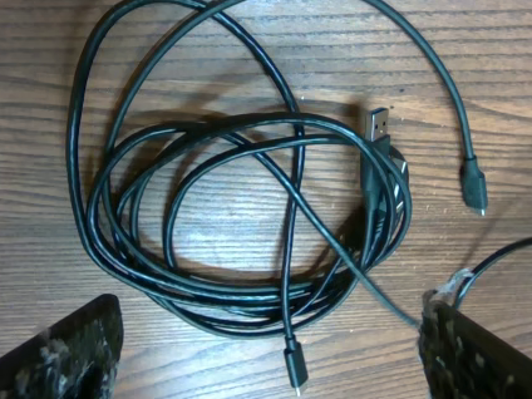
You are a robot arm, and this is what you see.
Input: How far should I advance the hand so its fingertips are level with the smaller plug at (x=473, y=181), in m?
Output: Approx. 0.131 m.
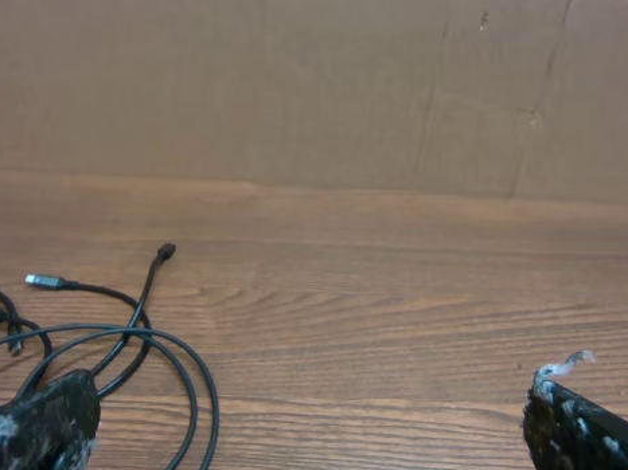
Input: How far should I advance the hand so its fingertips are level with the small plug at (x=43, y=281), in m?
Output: Approx. 0.255 m.
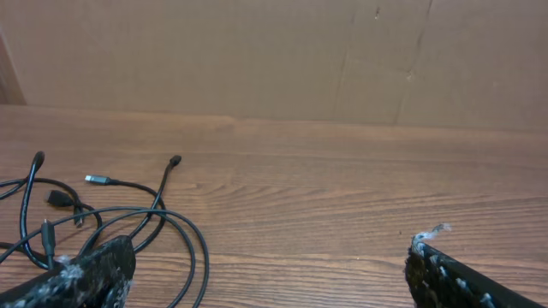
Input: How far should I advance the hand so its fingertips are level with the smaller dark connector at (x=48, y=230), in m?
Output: Approx. 0.125 m.
